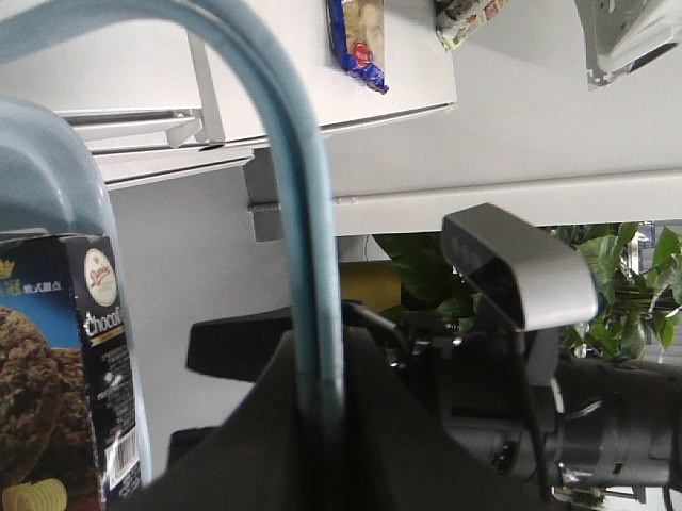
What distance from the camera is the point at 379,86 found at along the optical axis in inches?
26.98

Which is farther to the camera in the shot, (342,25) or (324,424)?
(342,25)

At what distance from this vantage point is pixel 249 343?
0.805 feet

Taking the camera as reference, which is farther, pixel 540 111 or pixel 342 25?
pixel 540 111

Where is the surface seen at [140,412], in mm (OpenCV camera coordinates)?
(-87, 83, 245)

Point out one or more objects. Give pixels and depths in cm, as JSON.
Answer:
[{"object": "basket", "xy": [64, 138], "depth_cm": 22.9}, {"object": "handle strap", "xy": [309, 266], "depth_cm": 9.1}]

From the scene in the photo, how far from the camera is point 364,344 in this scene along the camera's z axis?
0.108 meters

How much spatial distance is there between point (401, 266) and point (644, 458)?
1445 mm

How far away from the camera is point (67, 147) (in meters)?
0.232

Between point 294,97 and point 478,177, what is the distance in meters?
1.292

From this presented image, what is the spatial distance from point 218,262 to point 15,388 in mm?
1325

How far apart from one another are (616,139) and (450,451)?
1286 millimetres

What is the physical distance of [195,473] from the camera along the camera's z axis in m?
0.060

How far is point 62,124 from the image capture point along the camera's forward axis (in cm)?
22.7

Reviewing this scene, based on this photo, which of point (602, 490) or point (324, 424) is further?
point (602, 490)

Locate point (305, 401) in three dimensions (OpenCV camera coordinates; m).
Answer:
(-0.004, 0.028, 0.087)

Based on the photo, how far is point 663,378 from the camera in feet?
0.772

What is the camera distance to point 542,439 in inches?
8.15
